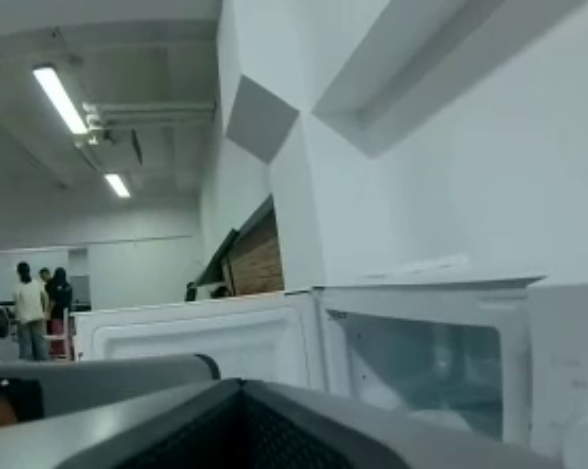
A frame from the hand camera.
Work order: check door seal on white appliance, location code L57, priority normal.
Input: Is pixel x=105, y=113 more distant from the camera than 2 m? Answer yes or no.
Output: Yes.
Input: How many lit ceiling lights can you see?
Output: There are two lit ceiling lights.
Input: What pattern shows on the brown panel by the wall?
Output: It has a brick-like pattern of horizontal rows.
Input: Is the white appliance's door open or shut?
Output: The door is open.
Input: Which is the more faraway one, pixel x=68, y=79 or pixel x=92, y=143?
Output: Pixel x=92, y=143.
Input: From where the camera stands, is pixel x=37, y=166 or the spot at pixel x=508, y=361 closer?
Output: The spot at pixel x=508, y=361.
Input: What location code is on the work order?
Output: L57
